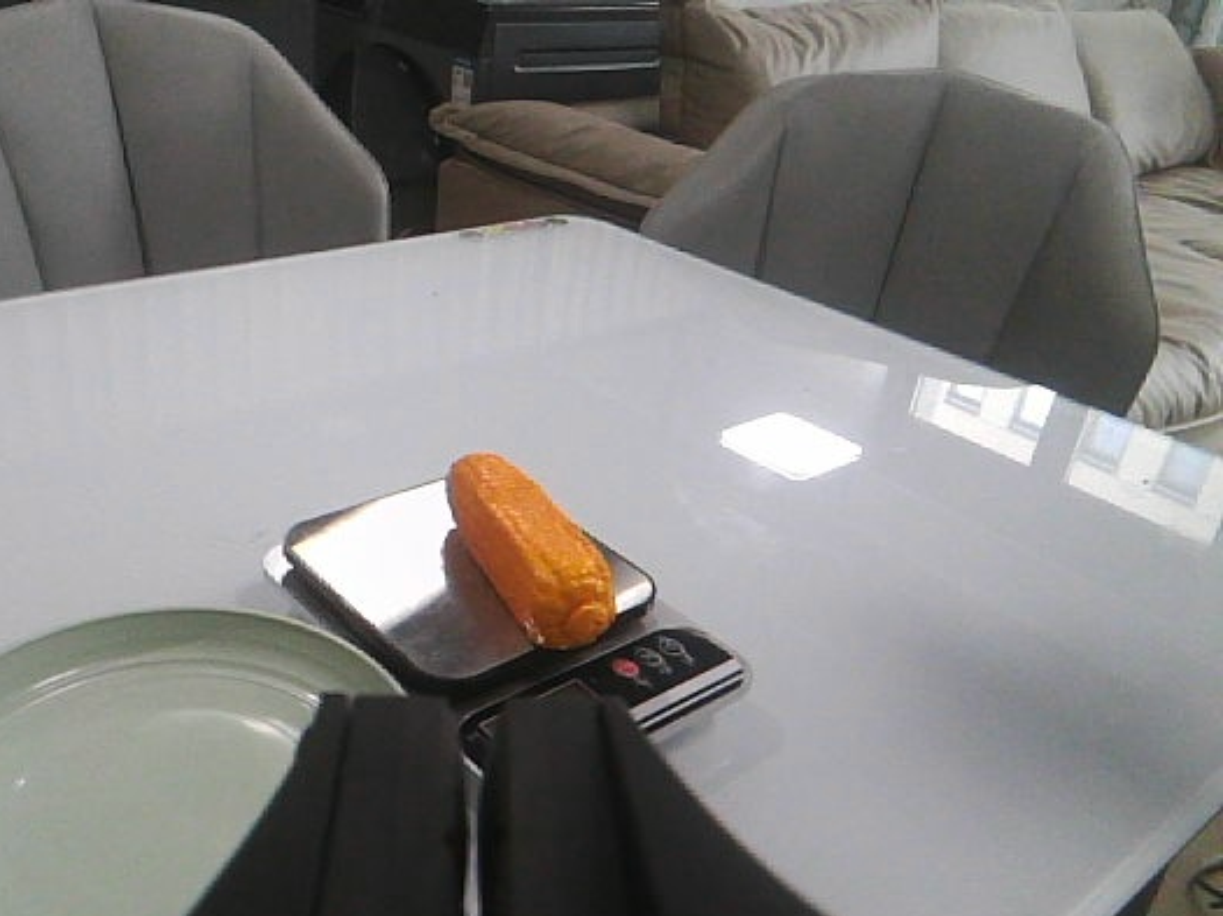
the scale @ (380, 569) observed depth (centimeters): 53
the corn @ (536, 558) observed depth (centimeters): 48
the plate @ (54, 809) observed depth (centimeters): 43
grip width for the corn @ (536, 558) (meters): 0.04
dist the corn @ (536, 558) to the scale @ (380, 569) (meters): 0.09
